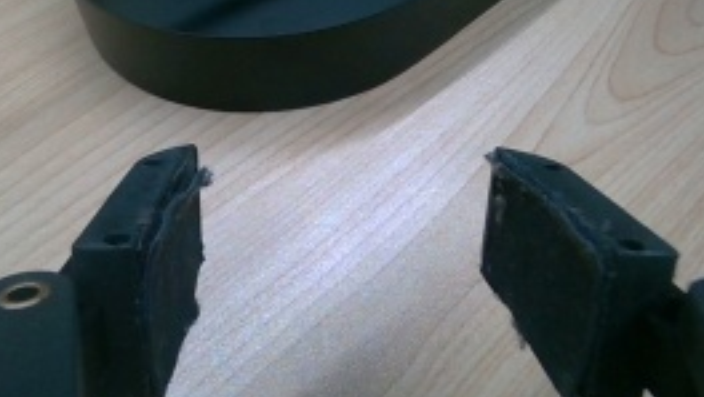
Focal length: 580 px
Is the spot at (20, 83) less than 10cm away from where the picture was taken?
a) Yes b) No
b) No
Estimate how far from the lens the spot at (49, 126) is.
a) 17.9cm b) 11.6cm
a) 17.9cm
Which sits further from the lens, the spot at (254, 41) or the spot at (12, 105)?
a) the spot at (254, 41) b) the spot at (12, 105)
b) the spot at (12, 105)
